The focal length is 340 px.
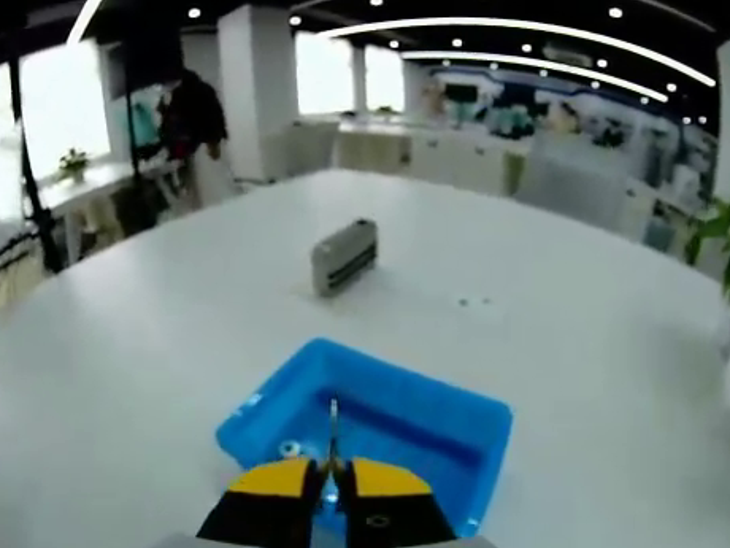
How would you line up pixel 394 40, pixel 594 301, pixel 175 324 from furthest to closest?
pixel 394 40 > pixel 594 301 > pixel 175 324

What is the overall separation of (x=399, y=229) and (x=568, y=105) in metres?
5.535

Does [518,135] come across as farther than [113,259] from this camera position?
Yes

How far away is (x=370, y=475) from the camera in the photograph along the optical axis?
89 mm

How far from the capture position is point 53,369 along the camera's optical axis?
26.6cm

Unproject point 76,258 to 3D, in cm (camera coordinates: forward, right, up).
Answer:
(144.7, -168.3, 12.7)

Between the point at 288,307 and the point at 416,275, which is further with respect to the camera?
the point at 416,275

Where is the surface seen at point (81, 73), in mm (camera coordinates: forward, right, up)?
(2353, -3201, 2486)

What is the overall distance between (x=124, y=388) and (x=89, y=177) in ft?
9.290

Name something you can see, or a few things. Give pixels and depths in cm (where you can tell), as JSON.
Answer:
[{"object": "container", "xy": [434, 428], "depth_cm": 24.1}, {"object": "small washer", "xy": [288, 447], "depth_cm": 23.1}, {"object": "tweezers", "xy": [334, 428]}]

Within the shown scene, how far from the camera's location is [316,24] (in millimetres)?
4218

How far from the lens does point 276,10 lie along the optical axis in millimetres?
3135

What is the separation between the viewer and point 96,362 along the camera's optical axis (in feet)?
0.945

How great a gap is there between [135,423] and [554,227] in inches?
32.60

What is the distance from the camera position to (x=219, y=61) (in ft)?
12.070

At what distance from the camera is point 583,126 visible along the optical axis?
4.178 metres

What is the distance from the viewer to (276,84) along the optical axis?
3632mm

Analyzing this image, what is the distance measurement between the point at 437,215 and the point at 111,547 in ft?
2.439
